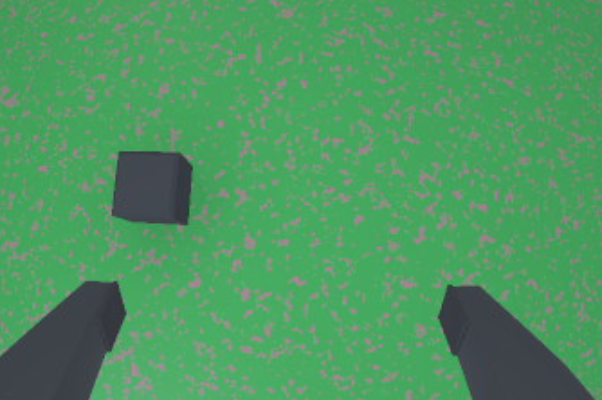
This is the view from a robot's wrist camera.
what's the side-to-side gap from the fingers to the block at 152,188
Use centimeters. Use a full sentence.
The arm's lateral step to align the jaws with the block at 152,188 is 4.7 centimeters to the left.
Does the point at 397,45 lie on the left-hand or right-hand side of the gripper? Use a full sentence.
Compared with the jaws, the point at 397,45 is off to the right.
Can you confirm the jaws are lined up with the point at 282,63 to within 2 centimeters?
no
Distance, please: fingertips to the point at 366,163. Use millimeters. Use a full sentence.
Measured from the fingertips, the point at 366,163 is 85 millimeters away.
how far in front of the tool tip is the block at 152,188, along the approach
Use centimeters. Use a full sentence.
Measured along the approach axis, the fingertips are short of the block at 152,188 by 5.0 centimeters.
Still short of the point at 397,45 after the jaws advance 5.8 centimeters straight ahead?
yes
